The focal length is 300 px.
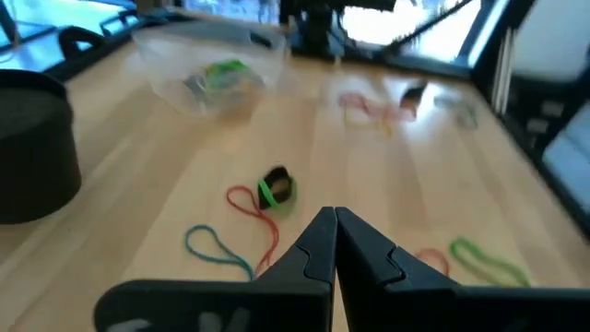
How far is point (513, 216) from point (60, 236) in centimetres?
47.7

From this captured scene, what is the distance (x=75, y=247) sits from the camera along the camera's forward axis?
0.254 m

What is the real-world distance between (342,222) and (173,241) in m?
0.226

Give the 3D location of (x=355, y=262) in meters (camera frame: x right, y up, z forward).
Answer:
(0.015, -0.024, 0.076)

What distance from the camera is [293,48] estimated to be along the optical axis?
2.055ft

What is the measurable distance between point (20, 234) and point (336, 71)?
0.534m

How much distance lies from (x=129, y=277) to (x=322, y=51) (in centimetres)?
54.2

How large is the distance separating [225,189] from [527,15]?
0.637 meters

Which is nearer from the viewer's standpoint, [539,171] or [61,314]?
[61,314]

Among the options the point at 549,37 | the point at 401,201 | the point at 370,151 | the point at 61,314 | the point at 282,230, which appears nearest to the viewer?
the point at 61,314

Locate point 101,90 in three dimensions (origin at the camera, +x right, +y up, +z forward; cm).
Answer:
(-29.2, 11.7, 44.0)

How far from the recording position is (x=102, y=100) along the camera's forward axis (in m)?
0.423

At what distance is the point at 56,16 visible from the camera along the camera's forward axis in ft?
9.518

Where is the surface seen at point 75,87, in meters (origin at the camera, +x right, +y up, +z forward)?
(-0.331, 0.122, 0.439)

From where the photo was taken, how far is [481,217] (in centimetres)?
34.5

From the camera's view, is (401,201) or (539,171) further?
(539,171)

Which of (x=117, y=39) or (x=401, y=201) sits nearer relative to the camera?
(x=401, y=201)

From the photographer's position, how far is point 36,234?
25.8cm

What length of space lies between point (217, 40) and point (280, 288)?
0.669m

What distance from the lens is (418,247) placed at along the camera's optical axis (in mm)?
301

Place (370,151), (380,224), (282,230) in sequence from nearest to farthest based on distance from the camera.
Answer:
(282,230) → (380,224) → (370,151)

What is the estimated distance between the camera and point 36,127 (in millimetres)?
223

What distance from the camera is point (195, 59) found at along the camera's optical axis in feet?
1.834
